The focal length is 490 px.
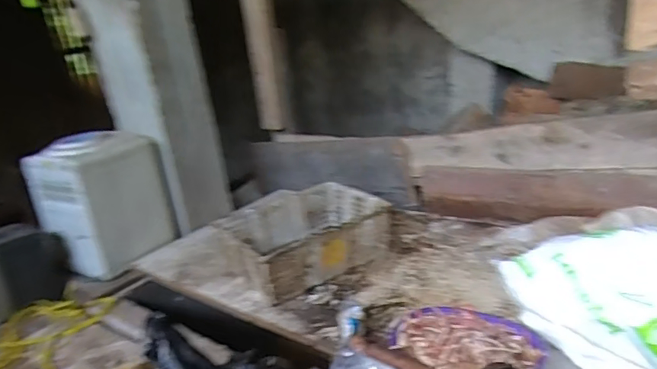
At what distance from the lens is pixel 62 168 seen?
1.565 meters

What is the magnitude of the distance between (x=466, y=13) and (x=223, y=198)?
5.388 ft

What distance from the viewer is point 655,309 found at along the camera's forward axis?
0.958m

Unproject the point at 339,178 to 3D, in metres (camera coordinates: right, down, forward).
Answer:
(0.045, -0.026, 2.021)

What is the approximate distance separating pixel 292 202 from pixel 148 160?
0.499 metres

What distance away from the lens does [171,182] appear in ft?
5.899

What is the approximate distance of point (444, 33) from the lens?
8.955 feet

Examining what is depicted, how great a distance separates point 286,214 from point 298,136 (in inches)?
20.74

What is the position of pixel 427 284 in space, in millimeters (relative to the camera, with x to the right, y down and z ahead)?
(272, 274, 1352)

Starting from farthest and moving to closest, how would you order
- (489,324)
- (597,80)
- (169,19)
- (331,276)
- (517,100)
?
1. (517,100)
2. (597,80)
3. (169,19)
4. (331,276)
5. (489,324)

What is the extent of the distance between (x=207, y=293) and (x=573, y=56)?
2.018 meters

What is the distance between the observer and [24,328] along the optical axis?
142.3 centimetres

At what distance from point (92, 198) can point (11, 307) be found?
41.8cm

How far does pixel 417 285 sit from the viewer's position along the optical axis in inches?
53.44

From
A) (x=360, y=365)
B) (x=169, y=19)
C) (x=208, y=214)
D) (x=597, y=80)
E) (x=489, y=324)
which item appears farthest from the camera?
(x=597, y=80)

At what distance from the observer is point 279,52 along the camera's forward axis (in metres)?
2.022

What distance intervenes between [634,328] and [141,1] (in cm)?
161.1

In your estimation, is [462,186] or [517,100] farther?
[517,100]

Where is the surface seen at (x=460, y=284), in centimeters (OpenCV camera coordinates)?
(34.8, 26.4, 130.3)

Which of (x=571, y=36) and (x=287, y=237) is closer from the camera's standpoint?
(x=287, y=237)

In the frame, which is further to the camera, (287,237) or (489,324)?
(287,237)

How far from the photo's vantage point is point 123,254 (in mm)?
1612

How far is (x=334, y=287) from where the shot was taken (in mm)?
1408
